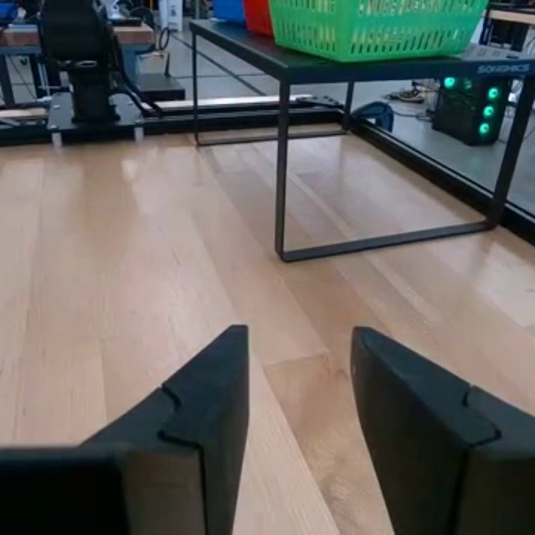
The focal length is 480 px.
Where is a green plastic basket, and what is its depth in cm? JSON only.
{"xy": [347, 30], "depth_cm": 32.2}
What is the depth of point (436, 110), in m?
3.478
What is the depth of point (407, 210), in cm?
49.9
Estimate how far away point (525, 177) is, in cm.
289.9
